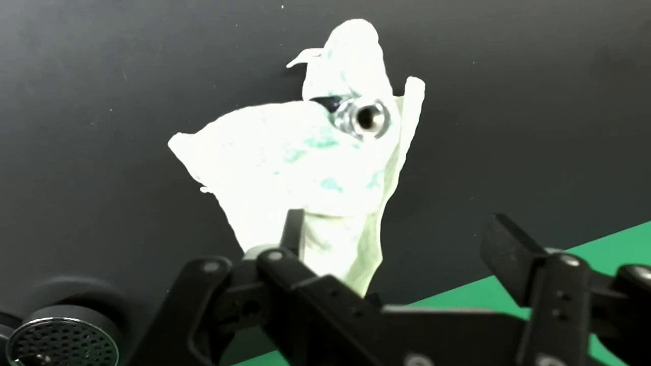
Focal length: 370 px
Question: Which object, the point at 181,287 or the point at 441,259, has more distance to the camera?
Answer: the point at 441,259

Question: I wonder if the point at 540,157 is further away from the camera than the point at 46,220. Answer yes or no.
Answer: yes

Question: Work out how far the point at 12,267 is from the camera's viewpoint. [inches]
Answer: around 12.9 inches

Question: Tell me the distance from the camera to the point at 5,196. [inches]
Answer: around 11.9 inches

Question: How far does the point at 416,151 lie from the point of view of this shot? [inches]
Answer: around 13.9 inches

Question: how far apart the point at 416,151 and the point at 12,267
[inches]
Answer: around 14.8 inches

